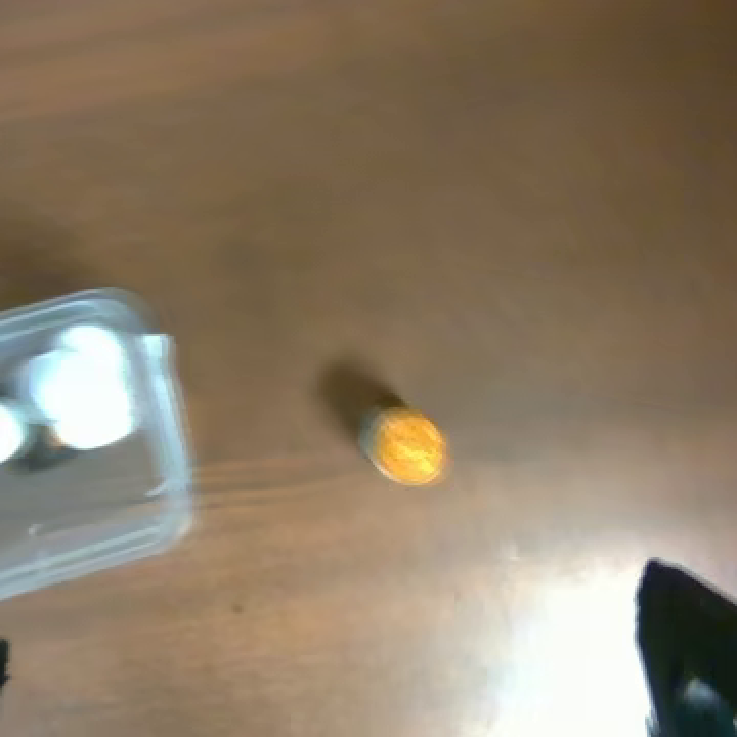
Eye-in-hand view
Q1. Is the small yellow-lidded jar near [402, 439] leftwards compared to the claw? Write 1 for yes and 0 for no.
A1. 0

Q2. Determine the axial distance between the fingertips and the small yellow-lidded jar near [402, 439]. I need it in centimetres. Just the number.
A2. 24.7

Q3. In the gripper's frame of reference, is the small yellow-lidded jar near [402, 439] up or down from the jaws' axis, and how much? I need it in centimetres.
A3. 11.9 down

